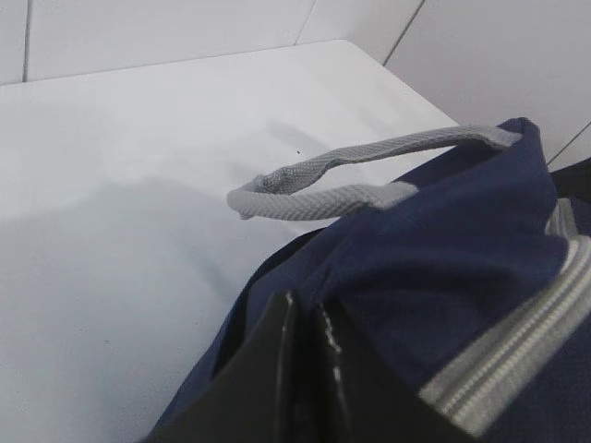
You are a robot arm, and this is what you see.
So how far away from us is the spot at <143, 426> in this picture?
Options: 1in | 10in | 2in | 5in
10in
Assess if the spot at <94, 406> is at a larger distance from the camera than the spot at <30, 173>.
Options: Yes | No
No
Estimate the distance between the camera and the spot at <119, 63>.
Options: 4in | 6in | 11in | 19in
19in
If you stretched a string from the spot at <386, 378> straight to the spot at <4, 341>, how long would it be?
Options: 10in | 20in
10in
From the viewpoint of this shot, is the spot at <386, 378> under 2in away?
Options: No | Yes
No
